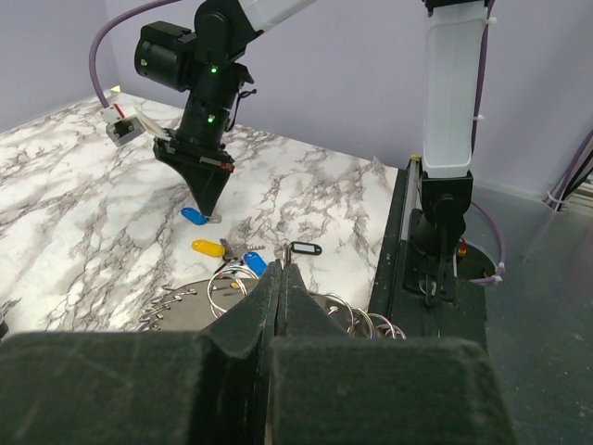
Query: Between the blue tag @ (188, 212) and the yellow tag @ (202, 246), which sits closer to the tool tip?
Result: My pick is the yellow tag.
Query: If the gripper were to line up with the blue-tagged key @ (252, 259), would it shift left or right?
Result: My answer: left.
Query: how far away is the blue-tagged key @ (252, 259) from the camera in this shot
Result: Estimated at 0.497 metres.
